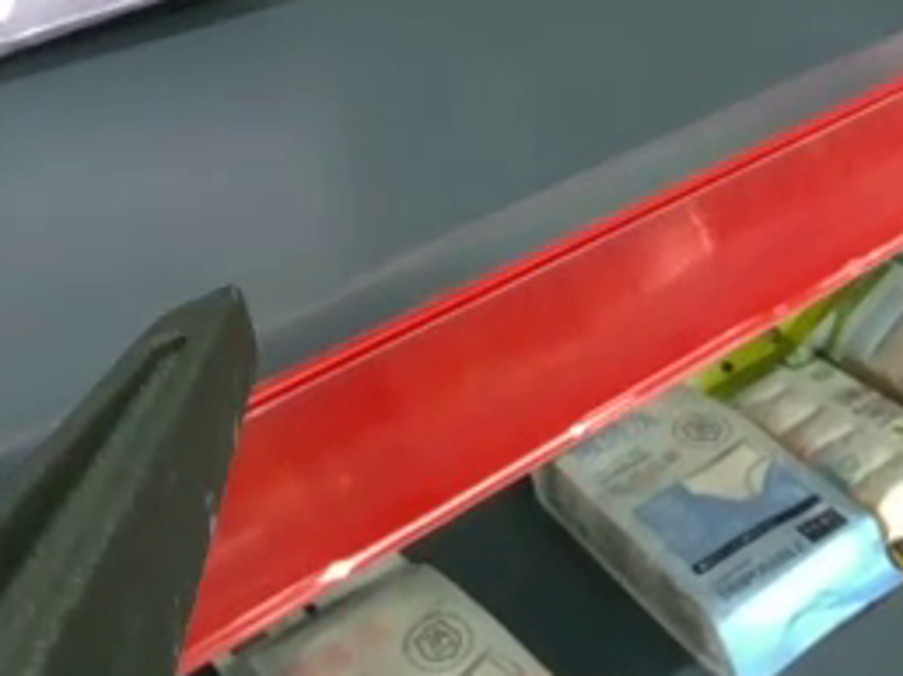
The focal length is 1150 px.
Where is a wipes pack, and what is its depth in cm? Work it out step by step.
Pixel: (726, 530)
Opposite edges: (644, 601), (790, 455)
Size in pixels = √((790 - 644)² + (601 - 455)²) = 206 px
Physical size ≈ 12.7 cm
Depth = focal length · physical size / size in pixels = 1150 · 12.7 / 206 = 70.9 cm
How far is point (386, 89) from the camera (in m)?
0.270
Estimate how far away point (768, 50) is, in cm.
27.6
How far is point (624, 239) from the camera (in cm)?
23.8
